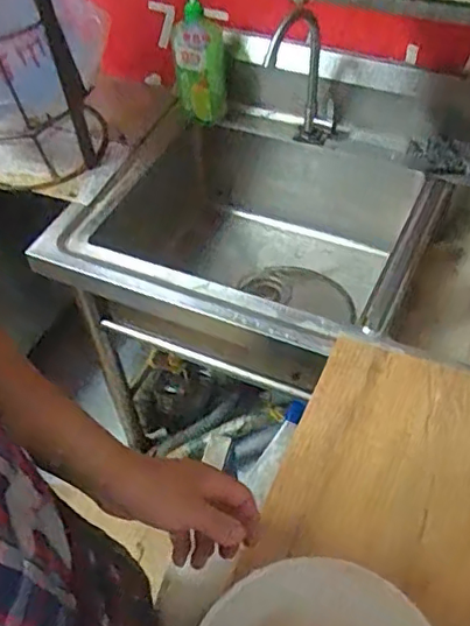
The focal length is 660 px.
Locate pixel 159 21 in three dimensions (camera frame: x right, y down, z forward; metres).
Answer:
(-0.150, -0.578, 1.347)

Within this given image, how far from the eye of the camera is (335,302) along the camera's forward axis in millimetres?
1292

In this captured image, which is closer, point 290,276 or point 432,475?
point 432,475

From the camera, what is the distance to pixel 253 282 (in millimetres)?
1362

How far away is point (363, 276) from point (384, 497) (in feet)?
2.113

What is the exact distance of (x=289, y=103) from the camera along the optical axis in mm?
1290

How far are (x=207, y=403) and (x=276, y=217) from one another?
19.67 inches

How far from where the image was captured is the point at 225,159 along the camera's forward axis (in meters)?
1.359

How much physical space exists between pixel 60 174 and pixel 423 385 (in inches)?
30.67

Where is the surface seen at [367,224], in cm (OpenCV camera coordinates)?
(26.2, -17.3, 130.2)

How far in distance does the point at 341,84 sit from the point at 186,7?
31.8 centimetres

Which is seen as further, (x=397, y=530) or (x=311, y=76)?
(x=311, y=76)

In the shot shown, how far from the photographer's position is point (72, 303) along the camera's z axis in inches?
52.13

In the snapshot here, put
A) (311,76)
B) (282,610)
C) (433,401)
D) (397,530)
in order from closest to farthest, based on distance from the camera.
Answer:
(282,610) → (397,530) → (433,401) → (311,76)

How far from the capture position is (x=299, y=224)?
139.1cm

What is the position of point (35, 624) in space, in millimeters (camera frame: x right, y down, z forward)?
(-113, 176, 363)

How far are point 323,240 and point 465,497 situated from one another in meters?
0.710

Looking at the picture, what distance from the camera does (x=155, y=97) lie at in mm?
1342

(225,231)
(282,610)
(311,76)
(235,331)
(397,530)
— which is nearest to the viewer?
(282,610)

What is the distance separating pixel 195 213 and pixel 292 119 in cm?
26.6

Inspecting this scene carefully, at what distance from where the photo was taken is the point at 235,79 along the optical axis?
1.344 metres

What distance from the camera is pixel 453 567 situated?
0.723m
